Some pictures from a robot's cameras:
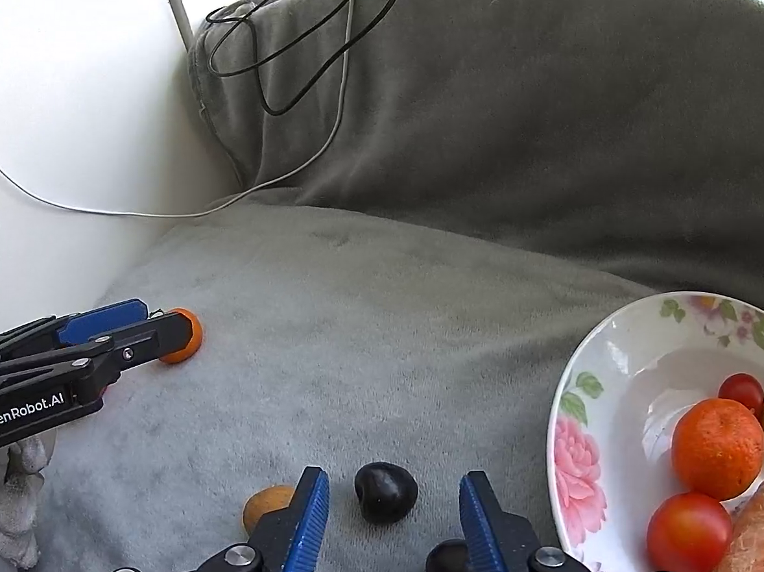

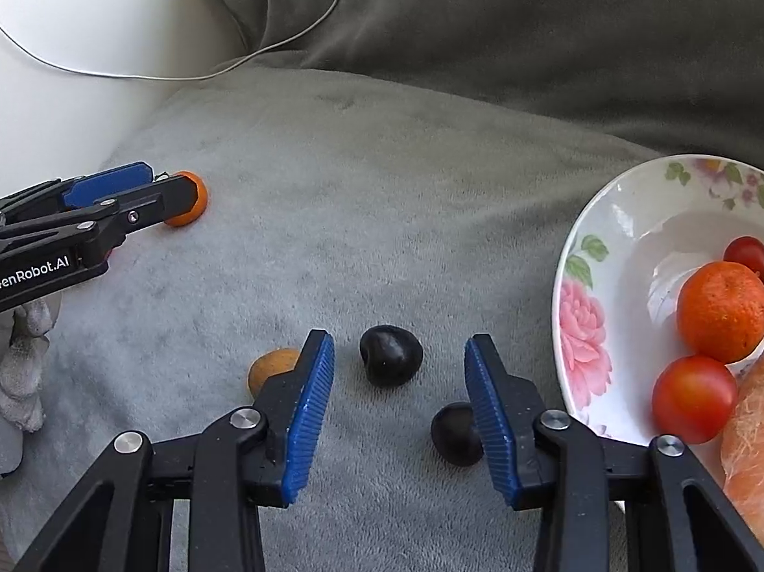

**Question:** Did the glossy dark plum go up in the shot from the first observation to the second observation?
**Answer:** yes

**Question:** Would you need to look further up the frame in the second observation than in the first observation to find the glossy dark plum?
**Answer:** yes

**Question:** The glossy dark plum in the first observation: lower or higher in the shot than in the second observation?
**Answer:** lower

